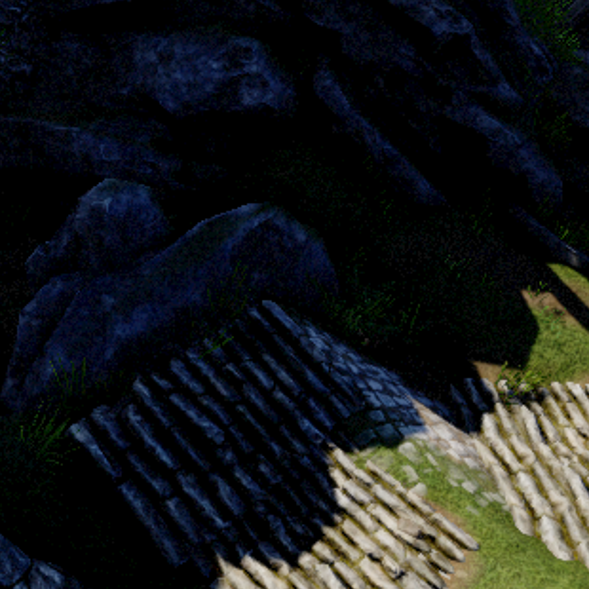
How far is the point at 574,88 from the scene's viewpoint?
1451cm

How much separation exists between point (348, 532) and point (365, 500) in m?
0.60

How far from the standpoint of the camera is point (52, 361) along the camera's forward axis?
8.00 metres

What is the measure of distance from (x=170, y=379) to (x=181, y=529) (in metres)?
2.15

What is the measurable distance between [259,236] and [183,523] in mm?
4926

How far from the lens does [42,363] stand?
26.5 ft

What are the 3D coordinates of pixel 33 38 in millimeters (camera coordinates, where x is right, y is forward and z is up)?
(-5588, 12438, 5389)

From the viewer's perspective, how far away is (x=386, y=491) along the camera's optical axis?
8.38m

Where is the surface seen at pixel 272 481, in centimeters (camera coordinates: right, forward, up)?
(-35, 808, -253)

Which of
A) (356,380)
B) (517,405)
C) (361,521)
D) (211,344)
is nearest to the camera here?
(361,521)

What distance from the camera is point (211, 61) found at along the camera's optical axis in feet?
38.8

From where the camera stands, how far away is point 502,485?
9.71 metres

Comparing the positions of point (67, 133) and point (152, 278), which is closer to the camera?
point (152, 278)

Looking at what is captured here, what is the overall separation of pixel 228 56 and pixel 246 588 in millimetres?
9406

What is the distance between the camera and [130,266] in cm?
938

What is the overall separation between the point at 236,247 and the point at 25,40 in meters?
6.97

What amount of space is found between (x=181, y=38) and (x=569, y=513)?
1045 centimetres

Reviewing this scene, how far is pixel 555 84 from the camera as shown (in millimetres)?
14662

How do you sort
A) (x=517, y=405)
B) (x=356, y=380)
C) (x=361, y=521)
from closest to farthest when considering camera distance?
(x=361, y=521) → (x=356, y=380) → (x=517, y=405)

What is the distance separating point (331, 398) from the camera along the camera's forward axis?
9206mm

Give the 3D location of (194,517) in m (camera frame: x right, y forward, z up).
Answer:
(-1.30, 7.45, -2.85)

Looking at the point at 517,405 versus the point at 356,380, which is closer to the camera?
the point at 356,380
